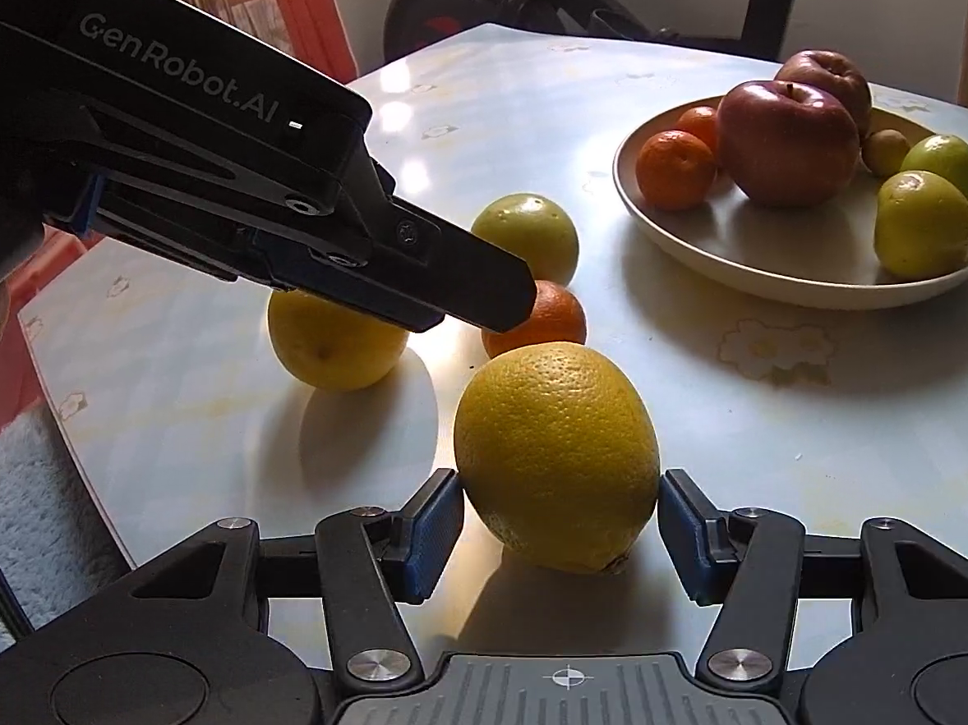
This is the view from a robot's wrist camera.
### Could a parallel gripper set to 26 mm close around the big lemon at pixel x=555, y=443?
No.

### How far from the camera would you say the red apple at pixel x=787, y=144 is, in millimeters? Digits only.
243

### Range to the big lemon at pixel x=555, y=443, in millimeters? Digits only.
115

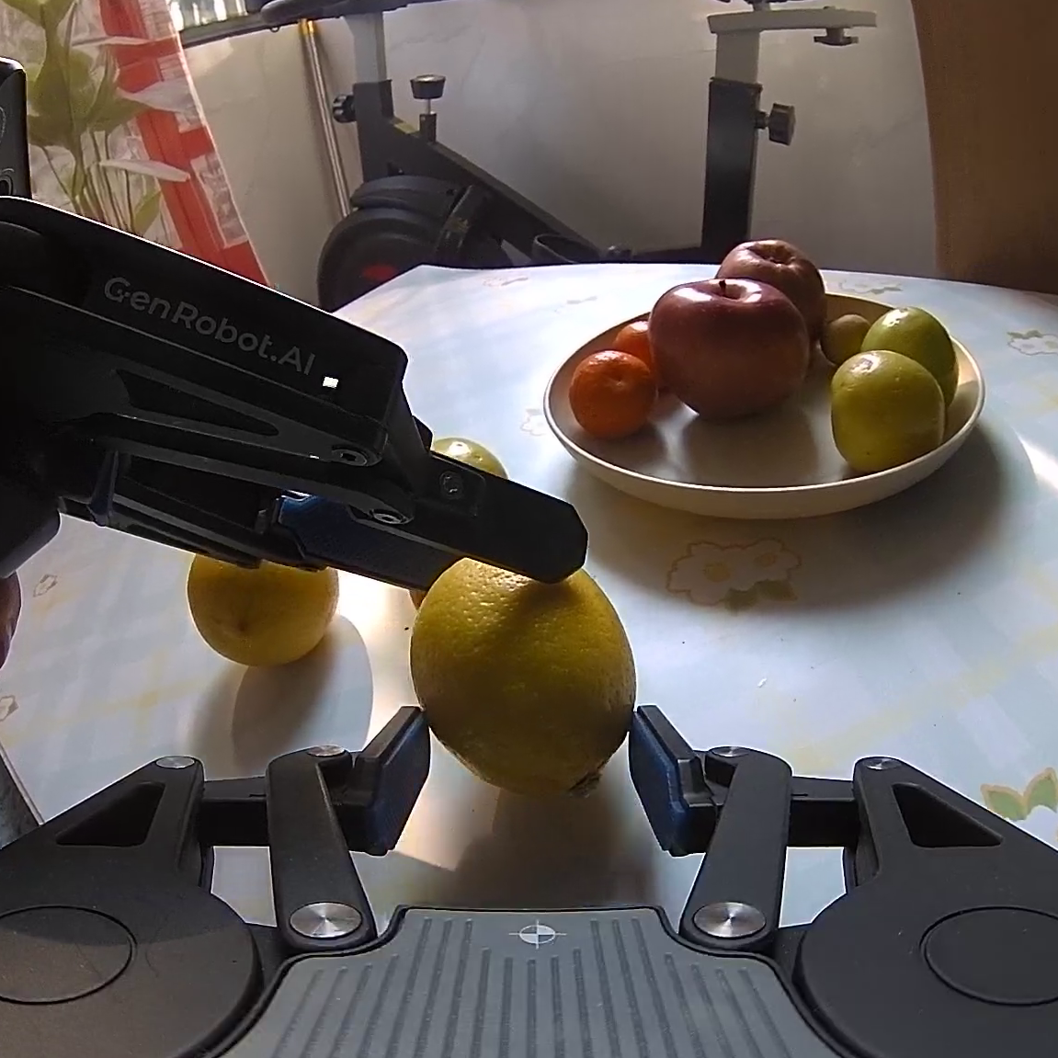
### How far from the camera would you say the exercise bike is, in millimeters? Digits only.
979

### Range to the red apple at pixel x=732, y=345, in millimeters? Digits only.
252

